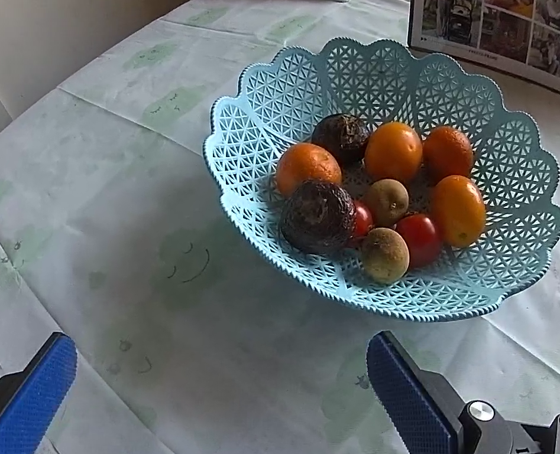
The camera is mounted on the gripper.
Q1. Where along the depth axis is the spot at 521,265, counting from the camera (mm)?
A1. 158 millimetres

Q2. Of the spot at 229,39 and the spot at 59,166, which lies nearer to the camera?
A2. the spot at 59,166

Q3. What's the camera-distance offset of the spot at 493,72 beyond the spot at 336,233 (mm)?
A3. 157 millimetres

